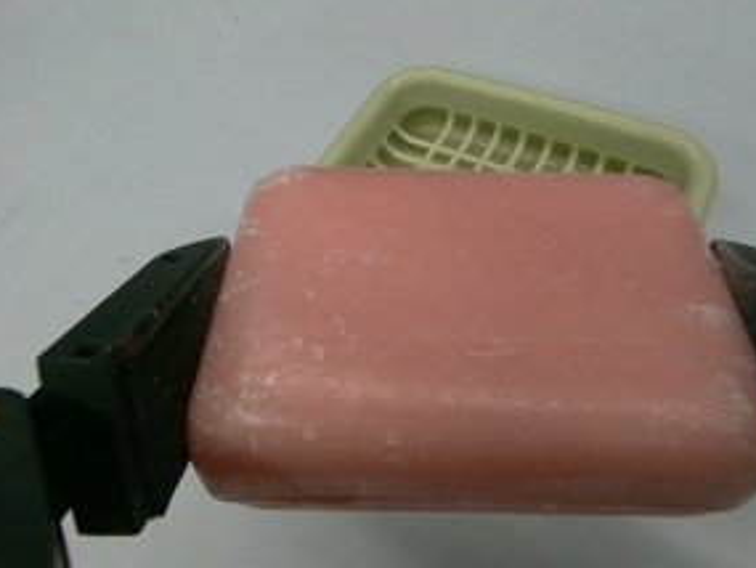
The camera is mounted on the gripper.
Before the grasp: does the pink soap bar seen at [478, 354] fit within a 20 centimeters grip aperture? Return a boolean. True
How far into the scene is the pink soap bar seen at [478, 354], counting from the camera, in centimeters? Roughly 7.4 centimeters from the viewpoint.
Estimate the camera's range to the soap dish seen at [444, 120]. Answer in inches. Looks like 8.9 inches.
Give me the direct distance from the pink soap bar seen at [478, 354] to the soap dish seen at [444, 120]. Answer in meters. That's roughly 0.164 meters.
